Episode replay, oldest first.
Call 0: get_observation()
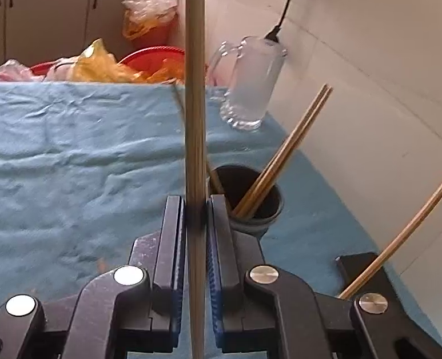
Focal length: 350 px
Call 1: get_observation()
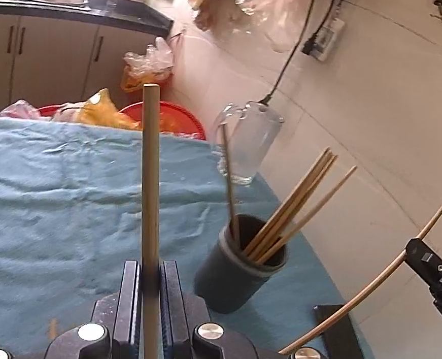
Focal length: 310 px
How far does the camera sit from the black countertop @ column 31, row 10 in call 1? Its depth is about 1019 mm.
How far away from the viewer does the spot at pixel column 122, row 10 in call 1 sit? About 1487 mm.
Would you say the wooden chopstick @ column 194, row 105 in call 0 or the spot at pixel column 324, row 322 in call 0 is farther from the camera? The wooden chopstick @ column 194, row 105 in call 0 is further.
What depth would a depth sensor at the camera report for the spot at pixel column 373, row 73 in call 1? Estimated at 584 mm.
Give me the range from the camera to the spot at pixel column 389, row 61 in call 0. Estimated at 553 mm.
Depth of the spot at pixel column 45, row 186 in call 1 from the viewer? Roughly 390 mm from the viewpoint.
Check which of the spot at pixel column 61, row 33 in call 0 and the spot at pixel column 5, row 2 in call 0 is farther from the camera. the spot at pixel column 61, row 33 in call 0
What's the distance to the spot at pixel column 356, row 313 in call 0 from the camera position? 72 mm or so.
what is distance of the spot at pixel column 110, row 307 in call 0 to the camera Around 73 mm.
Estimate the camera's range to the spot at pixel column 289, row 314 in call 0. Looks like 73 mm.
